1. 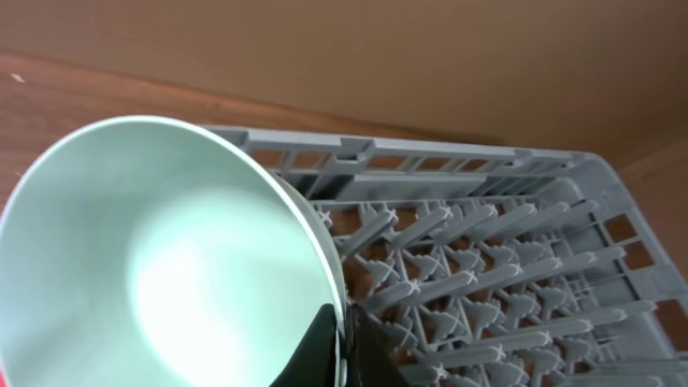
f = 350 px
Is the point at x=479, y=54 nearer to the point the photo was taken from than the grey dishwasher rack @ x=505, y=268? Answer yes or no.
no
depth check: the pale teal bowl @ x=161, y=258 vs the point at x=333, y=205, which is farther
the point at x=333, y=205
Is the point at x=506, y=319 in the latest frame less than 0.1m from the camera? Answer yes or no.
no
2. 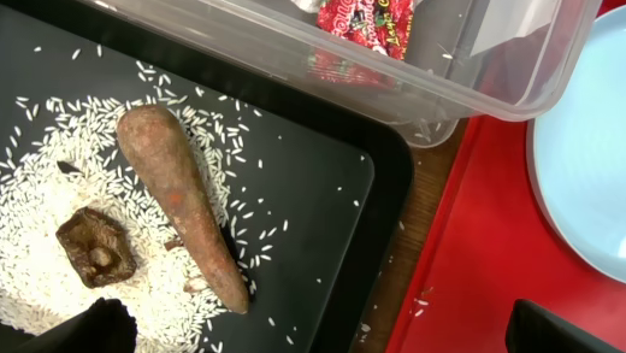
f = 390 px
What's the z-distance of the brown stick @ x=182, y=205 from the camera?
about 0.205m
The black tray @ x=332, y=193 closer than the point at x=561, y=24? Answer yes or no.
no
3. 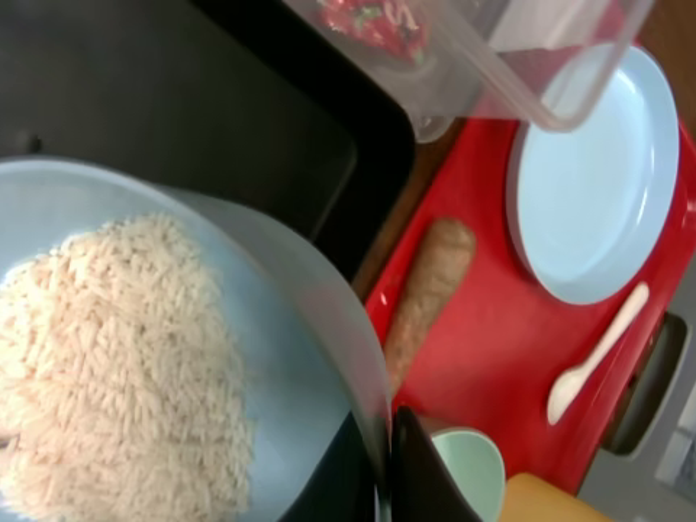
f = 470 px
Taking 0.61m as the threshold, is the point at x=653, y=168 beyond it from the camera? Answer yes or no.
no
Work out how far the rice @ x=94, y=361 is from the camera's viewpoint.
about 0.109m
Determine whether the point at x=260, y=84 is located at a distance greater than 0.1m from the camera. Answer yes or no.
yes
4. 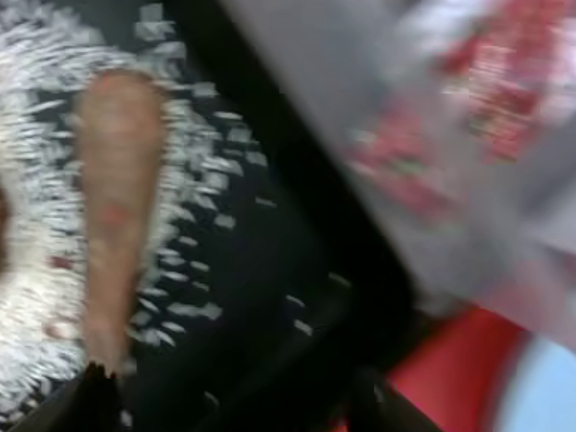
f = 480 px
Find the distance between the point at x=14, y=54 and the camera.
about 0.169m
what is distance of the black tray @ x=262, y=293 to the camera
about 0.217m
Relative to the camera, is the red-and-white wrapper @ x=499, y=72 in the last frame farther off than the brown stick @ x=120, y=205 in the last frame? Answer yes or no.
yes
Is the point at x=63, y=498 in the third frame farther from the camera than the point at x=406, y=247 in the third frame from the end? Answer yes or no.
no
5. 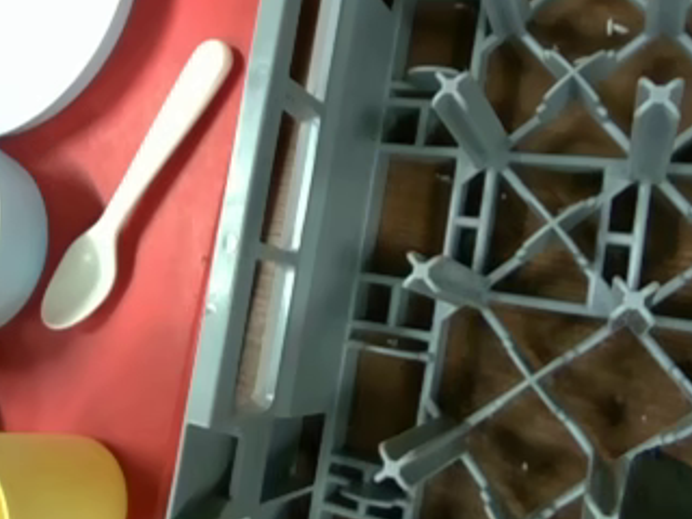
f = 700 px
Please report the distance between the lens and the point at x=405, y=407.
about 0.276m
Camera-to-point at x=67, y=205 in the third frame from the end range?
about 0.103m
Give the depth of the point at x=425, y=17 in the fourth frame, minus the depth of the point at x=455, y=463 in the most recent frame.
-0.066m
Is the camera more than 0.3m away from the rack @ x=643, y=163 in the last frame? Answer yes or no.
no
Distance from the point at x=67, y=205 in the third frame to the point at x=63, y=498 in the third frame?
about 0.065m
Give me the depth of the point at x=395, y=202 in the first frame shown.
about 0.351m
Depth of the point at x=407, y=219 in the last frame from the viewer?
about 0.285m
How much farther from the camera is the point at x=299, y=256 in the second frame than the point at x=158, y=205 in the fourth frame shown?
0.042m
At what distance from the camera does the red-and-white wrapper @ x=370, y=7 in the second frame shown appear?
about 0.217m
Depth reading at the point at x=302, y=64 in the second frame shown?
about 0.179m
